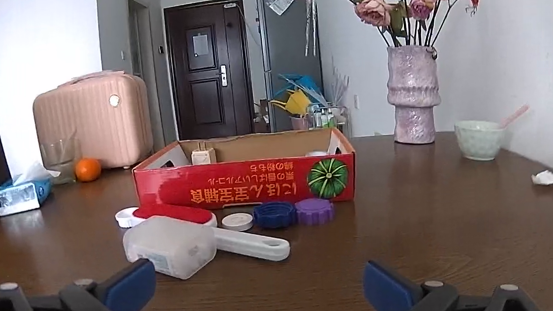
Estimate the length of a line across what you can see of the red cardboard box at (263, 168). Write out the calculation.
Physical span ≈ 32.3 cm
Edge pixels: (133, 177), (354, 163)
Apparent span = √((354 - 133)² + (177 - 163)²) = 221 px
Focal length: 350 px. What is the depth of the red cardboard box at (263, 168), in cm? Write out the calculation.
Distance = focal length · physical span / apparent span = 350 · 32.3 / 221 = 51.2 cm
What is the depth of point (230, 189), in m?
0.49
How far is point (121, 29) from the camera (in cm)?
316.6
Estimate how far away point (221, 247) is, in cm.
37.3
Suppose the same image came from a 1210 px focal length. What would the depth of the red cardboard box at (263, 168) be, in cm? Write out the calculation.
Distance = focal length · physical span / apparent span = 1210 · 32.3 / 221 = 176.8 cm
